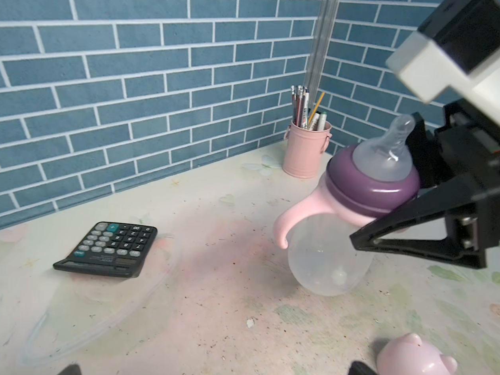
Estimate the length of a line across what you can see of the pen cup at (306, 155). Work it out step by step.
Physical span ~ 11.2 cm
Endpoints: (305, 177), (308, 130)
Apparent span = sqrt((308 - 305)**2 + (177 - 130)**2) = 47 px
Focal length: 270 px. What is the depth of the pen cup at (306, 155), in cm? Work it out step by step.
Distance from the camera = focal length * physical span / apparent span = 270 * 11.2 / 47 = 64.3 cm
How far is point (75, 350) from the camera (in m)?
0.332
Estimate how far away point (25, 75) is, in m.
0.434
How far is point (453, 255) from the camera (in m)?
0.184
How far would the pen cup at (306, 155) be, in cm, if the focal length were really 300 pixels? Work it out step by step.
Distance from the camera = focal length * physical span / apparent span = 300 * 11.2 / 47 = 71.5 cm
